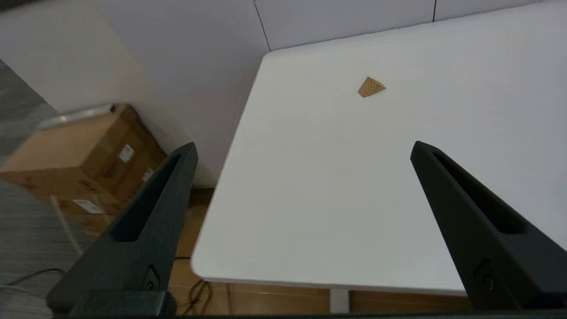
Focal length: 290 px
Distance from pixel [374, 33] to the cardboard box at [71, 151], in cm? A rough figure will do. Say it as you would aloud.

One hundred two centimetres

What's the z-distance of the cardboard box at [71, 151] from the camera, in cm? A rough figure will do. Say it as you would aloud.

Ninety-six centimetres

Depth to pixel [17, 122], please. (in cm) A rough figure will do. Say it as you would aloud.

Two hundred twenty-nine centimetres

